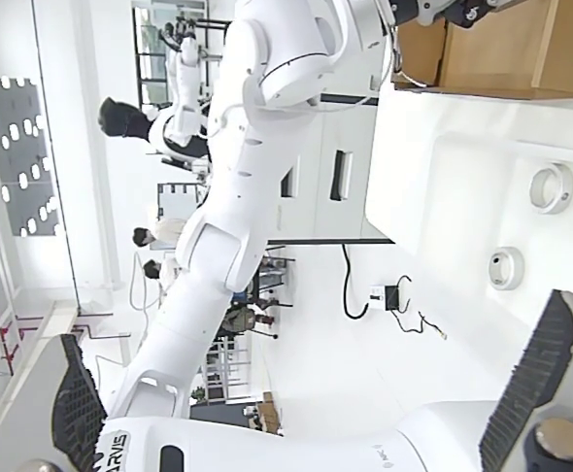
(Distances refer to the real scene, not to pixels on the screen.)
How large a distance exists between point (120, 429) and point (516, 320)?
44.5 cm

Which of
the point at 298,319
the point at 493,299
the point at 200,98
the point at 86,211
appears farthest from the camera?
the point at 86,211

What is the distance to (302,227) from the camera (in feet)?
3.994

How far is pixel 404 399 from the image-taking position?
2.181 meters

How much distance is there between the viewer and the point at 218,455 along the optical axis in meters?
0.453

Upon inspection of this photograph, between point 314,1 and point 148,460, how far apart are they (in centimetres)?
46.7

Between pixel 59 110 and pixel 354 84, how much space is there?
5386mm

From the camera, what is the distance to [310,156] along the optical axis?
115.9cm

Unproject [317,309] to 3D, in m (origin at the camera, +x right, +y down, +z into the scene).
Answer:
(0.187, 0.563, 3.519)

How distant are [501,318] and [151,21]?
229.05 inches

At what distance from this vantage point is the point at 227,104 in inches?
20.51

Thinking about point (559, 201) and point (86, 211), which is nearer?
point (559, 201)

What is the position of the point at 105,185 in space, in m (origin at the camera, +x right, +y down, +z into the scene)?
(-2.210, -0.566, 5.893)

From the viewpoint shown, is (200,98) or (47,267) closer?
(200,98)

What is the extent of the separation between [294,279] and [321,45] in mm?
3620

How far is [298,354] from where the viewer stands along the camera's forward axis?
401.2 cm

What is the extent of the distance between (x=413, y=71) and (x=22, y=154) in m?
6.039

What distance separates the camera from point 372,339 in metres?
2.562

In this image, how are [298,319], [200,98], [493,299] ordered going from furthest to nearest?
[298,319]
[200,98]
[493,299]

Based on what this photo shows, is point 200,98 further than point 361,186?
Yes

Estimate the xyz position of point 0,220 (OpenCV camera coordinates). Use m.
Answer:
(-3.452, -0.155, 5.861)

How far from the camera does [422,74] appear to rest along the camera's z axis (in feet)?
2.211

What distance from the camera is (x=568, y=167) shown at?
0.442 meters
